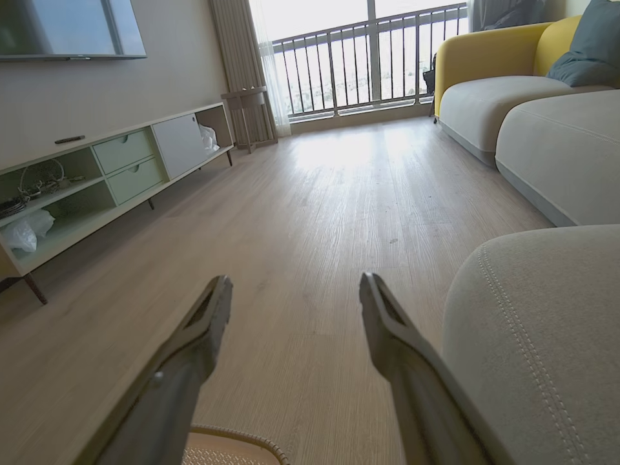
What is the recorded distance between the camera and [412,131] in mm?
2520

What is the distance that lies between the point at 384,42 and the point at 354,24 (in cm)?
33.2

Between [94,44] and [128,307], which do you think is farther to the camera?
[94,44]

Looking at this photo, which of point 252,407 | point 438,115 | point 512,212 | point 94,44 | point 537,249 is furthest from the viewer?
point 438,115

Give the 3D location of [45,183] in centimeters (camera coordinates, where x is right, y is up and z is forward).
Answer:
(-108.2, 20.0, 123.4)

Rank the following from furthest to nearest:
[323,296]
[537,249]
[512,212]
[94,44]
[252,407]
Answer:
[94,44] → [512,212] → [323,296] → [252,407] → [537,249]

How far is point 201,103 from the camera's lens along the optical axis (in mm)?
2702

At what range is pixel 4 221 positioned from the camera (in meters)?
0.977

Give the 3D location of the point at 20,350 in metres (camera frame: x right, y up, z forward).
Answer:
(-0.881, -0.361, 0.908)

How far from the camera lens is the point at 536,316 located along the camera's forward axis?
32.0cm

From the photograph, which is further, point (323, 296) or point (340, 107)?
point (340, 107)

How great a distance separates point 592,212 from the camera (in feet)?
2.591

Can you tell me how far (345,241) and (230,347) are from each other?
567 mm

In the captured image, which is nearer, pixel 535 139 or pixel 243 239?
pixel 535 139

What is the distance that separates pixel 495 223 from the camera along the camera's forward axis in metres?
1.119

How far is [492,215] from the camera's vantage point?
3.848 feet

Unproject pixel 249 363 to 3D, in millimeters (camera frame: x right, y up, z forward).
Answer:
(-141, -307, 743)

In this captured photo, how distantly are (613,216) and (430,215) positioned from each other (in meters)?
0.572

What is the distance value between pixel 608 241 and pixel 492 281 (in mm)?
132

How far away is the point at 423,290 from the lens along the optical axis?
0.882 m

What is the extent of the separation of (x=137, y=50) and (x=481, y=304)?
231.2 centimetres

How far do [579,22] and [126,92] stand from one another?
2425mm

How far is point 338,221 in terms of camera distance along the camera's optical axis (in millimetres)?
1337
